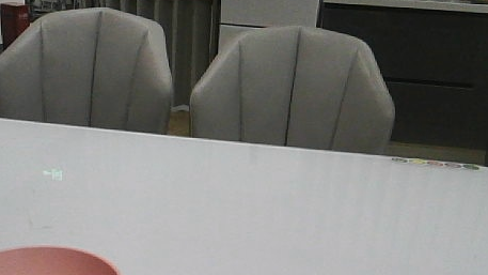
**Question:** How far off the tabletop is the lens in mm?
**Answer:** It's 266 mm up.

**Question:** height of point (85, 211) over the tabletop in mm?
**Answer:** It's 0 mm up.

